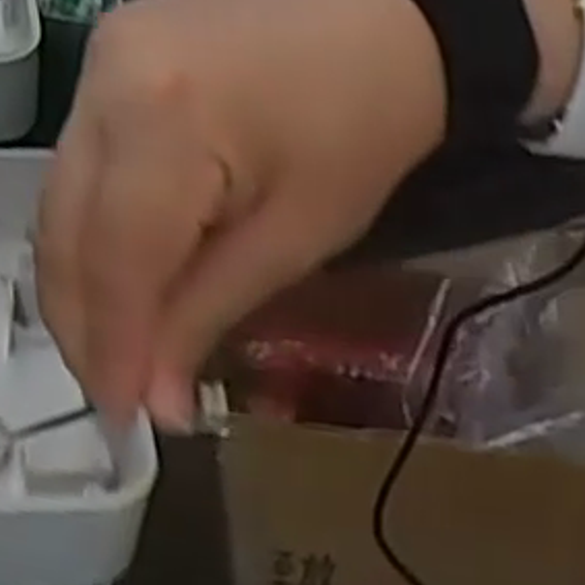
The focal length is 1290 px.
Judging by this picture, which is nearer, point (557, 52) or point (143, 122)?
point (143, 122)

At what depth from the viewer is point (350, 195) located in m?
0.31

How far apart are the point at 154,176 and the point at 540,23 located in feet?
0.35

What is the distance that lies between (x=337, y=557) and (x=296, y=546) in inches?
0.91

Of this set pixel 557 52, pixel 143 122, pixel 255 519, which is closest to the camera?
pixel 143 122

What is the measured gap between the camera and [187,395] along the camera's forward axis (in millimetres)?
322

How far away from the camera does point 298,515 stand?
71.4cm

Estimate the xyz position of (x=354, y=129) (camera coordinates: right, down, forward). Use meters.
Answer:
(0.014, -0.038, 0.305)

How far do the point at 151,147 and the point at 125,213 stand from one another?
0.68 inches

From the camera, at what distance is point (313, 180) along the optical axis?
0.31 m

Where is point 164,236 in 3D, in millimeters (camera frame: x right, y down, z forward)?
(-29, -13, 295)

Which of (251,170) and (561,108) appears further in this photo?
(561,108)

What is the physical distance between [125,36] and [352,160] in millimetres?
61

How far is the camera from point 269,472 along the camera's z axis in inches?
28.05

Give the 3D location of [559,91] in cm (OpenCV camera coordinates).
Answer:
(6.7, -5.1, 33.8)

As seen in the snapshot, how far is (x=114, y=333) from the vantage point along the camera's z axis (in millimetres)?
308

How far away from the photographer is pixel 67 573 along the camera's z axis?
0.32 metres

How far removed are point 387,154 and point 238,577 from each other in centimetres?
44.6

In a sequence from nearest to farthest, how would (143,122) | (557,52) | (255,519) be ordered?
(143,122)
(557,52)
(255,519)

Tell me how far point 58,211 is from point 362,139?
0.07m

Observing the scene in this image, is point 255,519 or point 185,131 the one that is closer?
point 185,131

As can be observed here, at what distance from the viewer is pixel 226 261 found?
0.31 metres

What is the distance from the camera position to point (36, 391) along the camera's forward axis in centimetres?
37.2
